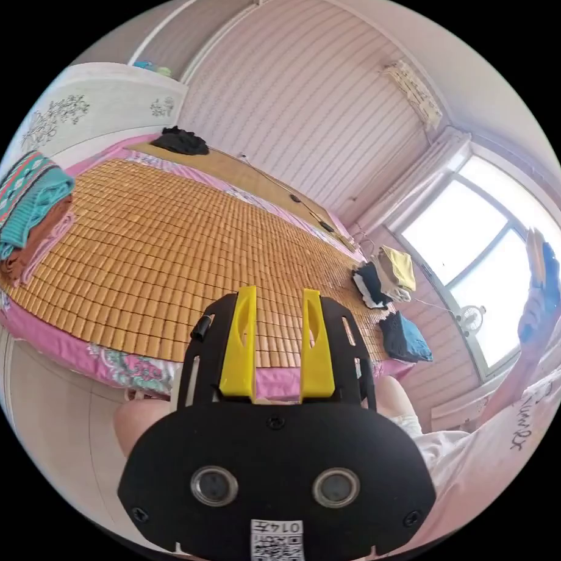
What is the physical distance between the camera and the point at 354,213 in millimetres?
2327

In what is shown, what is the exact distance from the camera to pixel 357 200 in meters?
2.16

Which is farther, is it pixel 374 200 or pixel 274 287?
pixel 374 200

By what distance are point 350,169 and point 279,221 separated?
5.103ft

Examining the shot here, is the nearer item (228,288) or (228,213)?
(228,288)

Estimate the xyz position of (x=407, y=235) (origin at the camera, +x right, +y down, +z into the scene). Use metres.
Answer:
(1.788, -0.654, 2.006)

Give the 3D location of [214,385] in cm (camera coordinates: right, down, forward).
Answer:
(-2.7, 4.2, 5.9)

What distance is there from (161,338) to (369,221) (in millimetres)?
2634

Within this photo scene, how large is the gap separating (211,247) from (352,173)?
6.972 ft

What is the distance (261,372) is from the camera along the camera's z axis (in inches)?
14.92

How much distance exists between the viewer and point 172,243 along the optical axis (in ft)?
1.53

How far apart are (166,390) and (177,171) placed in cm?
105.7

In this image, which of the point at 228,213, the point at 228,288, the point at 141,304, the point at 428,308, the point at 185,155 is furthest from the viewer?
the point at 428,308

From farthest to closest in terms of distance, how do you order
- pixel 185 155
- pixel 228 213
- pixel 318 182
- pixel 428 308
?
pixel 318 182 → pixel 428 308 → pixel 185 155 → pixel 228 213

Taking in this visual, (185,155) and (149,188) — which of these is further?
(185,155)

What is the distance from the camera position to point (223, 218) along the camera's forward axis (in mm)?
702

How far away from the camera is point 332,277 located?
940mm

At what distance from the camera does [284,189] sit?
1.67m

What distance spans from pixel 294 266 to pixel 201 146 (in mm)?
1468

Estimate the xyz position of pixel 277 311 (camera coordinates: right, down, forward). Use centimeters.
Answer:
(-0.9, 9.7, 53.7)

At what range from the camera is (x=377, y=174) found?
1815mm

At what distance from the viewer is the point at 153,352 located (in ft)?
0.88

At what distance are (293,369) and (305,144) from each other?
211.0 centimetres
